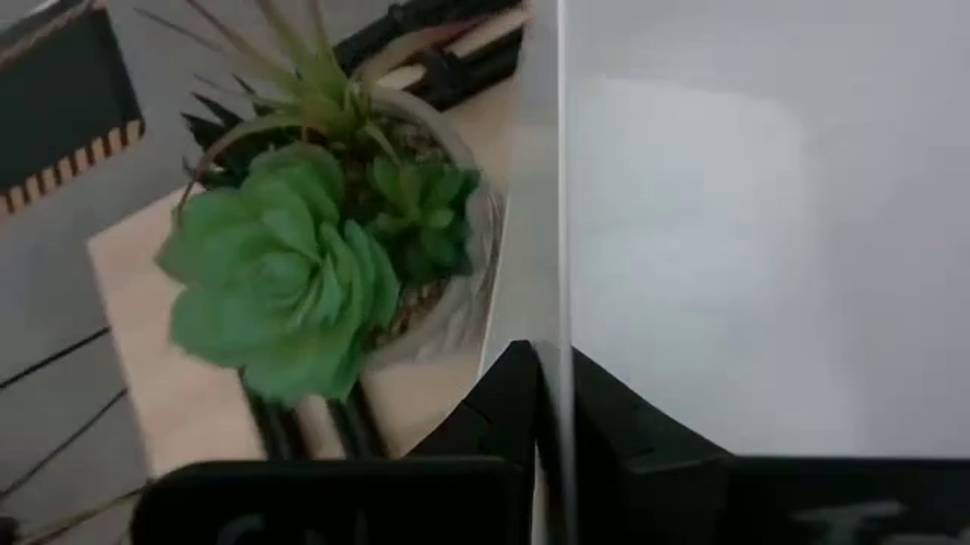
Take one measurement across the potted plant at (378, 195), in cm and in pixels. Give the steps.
Real size ≈ 12.2 cm
Opposite edges: (180, 204), (490, 191)
Apparent size = √((490 - 180)² + (204 - 191)²) = 310 px
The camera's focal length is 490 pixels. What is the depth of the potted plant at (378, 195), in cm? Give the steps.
Depth = focal length · real size / apparent size = 490 · 12.2 / 310 = 19.3 cm
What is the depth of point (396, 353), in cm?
20.8
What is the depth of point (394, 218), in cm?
19.7
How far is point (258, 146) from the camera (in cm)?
18.7
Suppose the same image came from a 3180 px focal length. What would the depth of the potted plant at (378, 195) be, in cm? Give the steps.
Depth = focal length · real size / apparent size = 3180 · 12.2 / 310 = 125.1 cm
